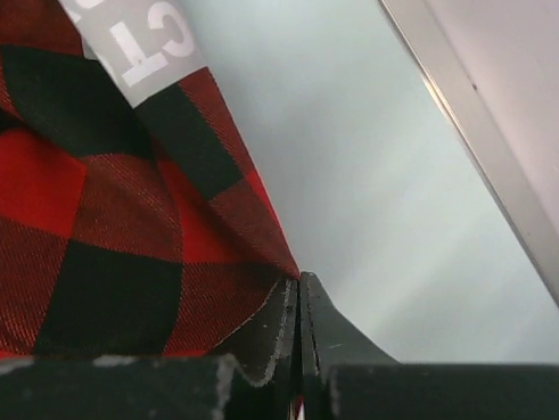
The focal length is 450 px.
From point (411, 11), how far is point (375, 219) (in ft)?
0.323

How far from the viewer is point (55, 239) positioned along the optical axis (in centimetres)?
14.4

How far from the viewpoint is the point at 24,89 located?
0.469ft

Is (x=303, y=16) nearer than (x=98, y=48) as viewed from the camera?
No

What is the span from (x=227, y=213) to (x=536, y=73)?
0.499 feet

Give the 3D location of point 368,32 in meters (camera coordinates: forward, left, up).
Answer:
(0.202, -0.040, 0.081)

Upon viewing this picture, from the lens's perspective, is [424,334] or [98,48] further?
[424,334]

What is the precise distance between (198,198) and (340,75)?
8.8cm

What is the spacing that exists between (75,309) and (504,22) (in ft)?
0.666

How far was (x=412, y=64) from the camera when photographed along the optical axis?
0.693 ft

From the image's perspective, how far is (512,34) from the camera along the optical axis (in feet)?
0.624

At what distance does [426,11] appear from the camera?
210 mm

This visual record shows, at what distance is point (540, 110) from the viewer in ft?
0.673

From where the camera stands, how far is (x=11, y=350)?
0.136 m

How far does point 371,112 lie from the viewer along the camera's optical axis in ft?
0.665

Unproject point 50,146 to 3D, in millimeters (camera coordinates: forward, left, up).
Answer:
(150, 75, 21)

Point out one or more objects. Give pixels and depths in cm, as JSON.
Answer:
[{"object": "label", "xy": [132, 22], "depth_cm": 14.5}]
